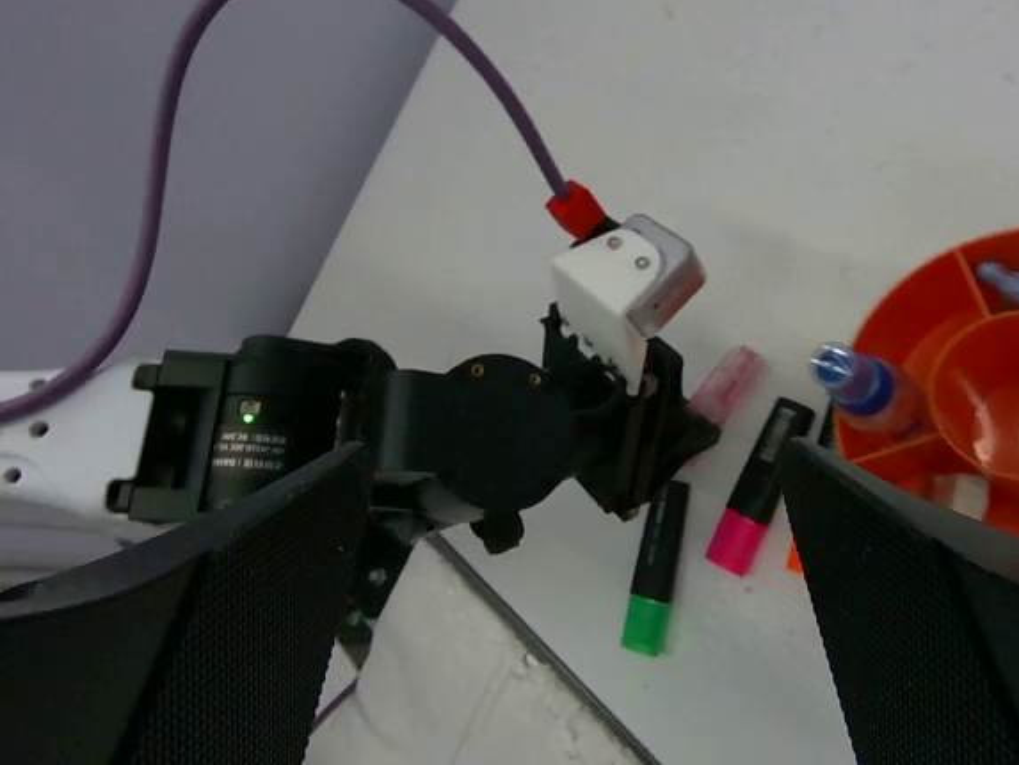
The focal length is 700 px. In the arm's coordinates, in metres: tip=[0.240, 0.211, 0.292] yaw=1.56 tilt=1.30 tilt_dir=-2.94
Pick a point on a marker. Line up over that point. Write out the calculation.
Marker: at (753, 506)
Going straight down, the gripper lands at: (914, 531)
Error right in the image ≈ -0.080 m
Error up in the image ≈ 0.017 m
Image right, in the arm's axes = (cos(yaw), sin(yaw)) = (cos(1.56), sin(1.56)) = (0.011, 1.000)
Image up, in the arm's axes = (-sin(yaw), cos(yaw)) = (-1.000, 0.011)
Move = error right × image right + error up × image up = -0.080 × (0.011, 1.000) + 0.017 × (-1.000, 0.011) = (-0.018, -0.080) m
Target = tip + move = (0.240, 0.211) + (-0.018, -0.080) = (0.222, 0.131) m
Distance to move = √((-0.018)² + (-0.080)²) = 0.082 m
Already lined up (within 0.02 m)? 0.082 ≥ 0.02, so no
